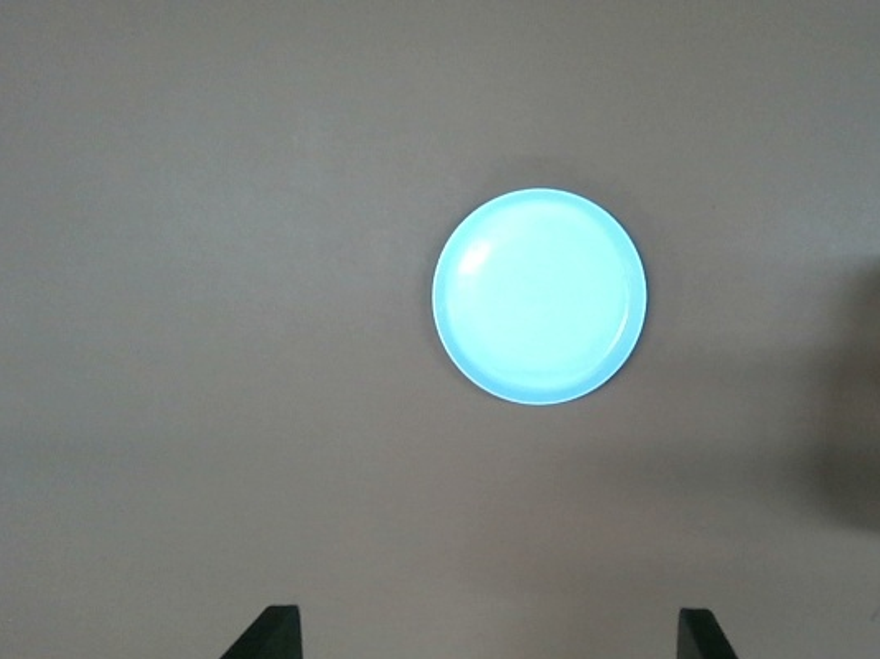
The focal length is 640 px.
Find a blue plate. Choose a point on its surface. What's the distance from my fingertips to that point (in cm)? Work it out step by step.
Where the fingertips would meet: pixel (489, 643), depth ~ 16.4 cm
Blue plate: pixel (541, 295), depth ~ 57.0 cm
Forward = object depth - fingertip depth = 57.0 - 16.4 = 40.6 cm
Right of the fingertips ~ 2.1 cm
Down from the fingertips ~ -15.7 cm
Distance = sqrt(forward**2 + right**2 + down**2) = sqrt(40.6**2 + 2.1**2 + (-15.7)**2) = 43.6 cm
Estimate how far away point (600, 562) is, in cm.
61.7
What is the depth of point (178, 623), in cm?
63.7
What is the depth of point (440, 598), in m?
0.627
